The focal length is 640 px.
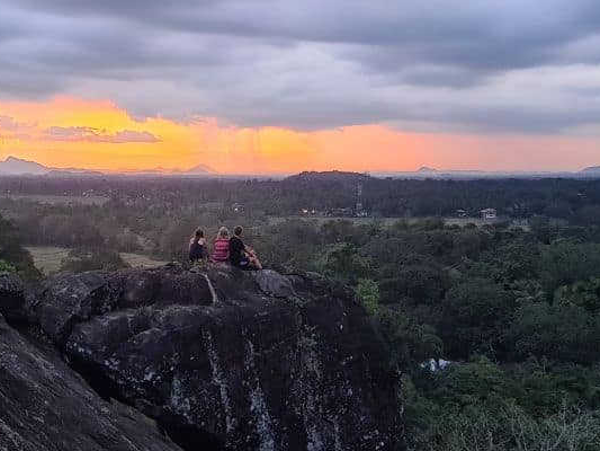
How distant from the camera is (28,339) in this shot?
1009 centimetres

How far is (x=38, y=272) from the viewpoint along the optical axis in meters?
39.1

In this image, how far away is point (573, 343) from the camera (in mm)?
39451

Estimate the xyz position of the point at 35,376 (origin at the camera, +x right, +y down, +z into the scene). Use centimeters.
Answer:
(-362, 205, 859)

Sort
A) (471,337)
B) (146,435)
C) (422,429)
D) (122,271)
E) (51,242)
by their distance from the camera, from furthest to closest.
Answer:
1. (51,242)
2. (471,337)
3. (422,429)
4. (122,271)
5. (146,435)

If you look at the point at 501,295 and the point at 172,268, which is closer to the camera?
the point at 172,268

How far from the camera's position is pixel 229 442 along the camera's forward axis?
10.4 m

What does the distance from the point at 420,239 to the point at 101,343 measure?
213 ft

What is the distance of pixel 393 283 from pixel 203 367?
43.0 m

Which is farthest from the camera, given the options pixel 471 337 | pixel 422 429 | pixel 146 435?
pixel 471 337

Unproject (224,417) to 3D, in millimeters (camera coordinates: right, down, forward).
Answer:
(-1242, 3145, 10413)

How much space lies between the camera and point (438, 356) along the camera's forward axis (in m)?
38.8

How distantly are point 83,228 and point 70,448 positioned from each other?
70.9 m

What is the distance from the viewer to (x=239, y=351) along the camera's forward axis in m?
10.9

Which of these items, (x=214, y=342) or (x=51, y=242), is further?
(x=51, y=242)

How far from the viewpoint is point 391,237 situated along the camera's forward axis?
74022 millimetres

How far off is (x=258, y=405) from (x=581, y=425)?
1253cm

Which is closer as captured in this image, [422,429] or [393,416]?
[393,416]

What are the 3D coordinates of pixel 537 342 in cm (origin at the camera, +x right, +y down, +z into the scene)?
(1452, 715, 3972)

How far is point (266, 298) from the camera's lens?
39.0 feet

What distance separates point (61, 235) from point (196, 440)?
2679 inches

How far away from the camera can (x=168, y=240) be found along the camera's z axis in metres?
67.6

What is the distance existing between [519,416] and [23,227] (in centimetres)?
6713
